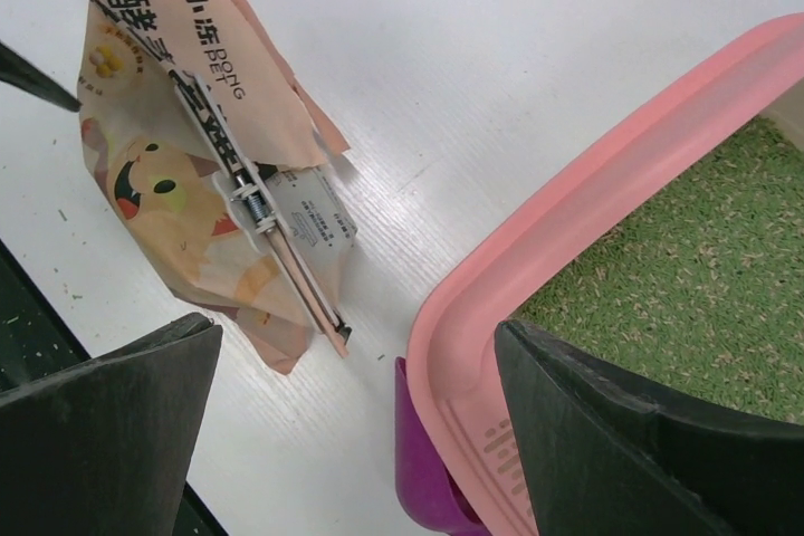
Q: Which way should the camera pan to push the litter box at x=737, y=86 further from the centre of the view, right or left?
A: left
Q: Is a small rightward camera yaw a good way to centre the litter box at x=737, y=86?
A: yes
